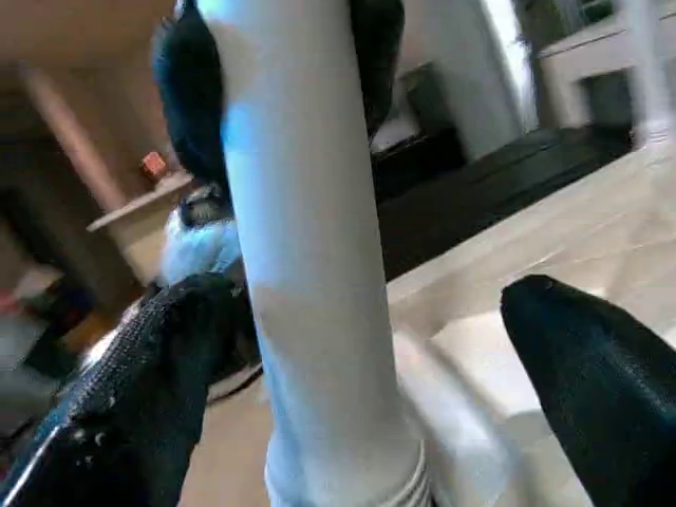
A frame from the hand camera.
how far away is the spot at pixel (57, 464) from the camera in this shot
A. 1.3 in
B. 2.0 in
B

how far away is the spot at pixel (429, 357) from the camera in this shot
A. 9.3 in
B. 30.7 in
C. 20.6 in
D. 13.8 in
D

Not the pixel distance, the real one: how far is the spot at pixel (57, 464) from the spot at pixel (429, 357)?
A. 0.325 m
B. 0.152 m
A

